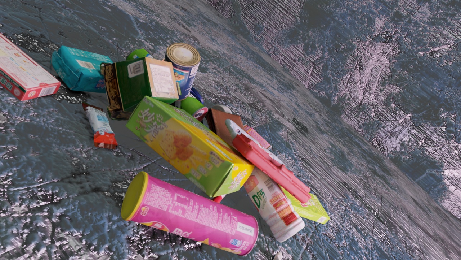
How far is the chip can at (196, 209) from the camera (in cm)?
51.4
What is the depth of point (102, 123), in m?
0.567
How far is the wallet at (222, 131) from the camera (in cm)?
82.8
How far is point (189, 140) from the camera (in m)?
0.587
